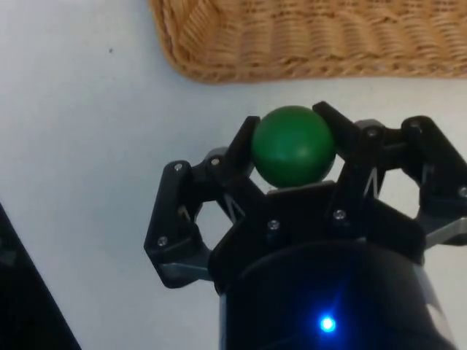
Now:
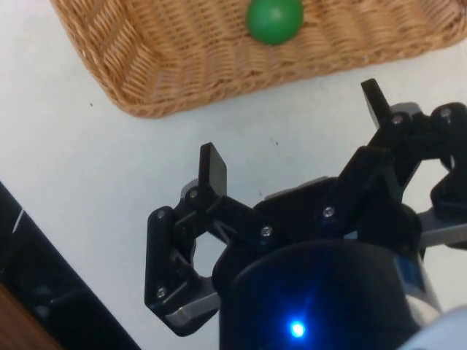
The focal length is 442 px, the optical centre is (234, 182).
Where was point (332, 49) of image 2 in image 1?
[417, 52]
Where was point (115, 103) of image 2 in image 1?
[167, 54]
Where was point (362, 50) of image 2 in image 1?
[448, 61]
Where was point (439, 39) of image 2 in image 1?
out of view
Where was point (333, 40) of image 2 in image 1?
[418, 43]
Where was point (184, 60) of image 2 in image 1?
[247, 25]
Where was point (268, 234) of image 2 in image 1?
moved
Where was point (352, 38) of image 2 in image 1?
[436, 46]
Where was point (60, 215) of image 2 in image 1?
[25, 168]
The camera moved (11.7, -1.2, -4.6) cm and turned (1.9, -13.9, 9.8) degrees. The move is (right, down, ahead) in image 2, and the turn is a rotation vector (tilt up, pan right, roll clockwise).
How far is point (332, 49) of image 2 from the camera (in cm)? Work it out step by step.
Match in image 1: (417, 52)
Lens distortion: small
Without the rotation = (417, 52) rotated by (-1.9, 13.9, -9.8) degrees = (527, 8)
Disparity in x = 527 - 332 = 195 px
Pixels from centre = 527 - 234 = 293 px
Depth = (focal length · move right - pixels from centre · move ahead) / disparity = (442 · 11.7 - 293 · (-4.6)) / 195 = (5171.4 - (-1347.8)) / 195 = 6519.2 / 195 = 33.4 cm
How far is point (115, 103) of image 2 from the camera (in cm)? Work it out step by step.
Match in image 1: (167, 54)
Lens distortion: small
Without the rotation = (167, 54) rotated by (-1.9, 13.9, -9.8) degrees = (255, 75)
Disparity in x = 255 - 115 = 140 px
Pixels from centre = 255 - 234 = 21 px
Depth = (focal length · move right - pixels from centre · move ahead) / disparity = (442 · 11.7 - 21 · (-4.6)) / 140 = (5171.4 - (-96.6)) / 140 = 5268 / 140 = 37.6 cm
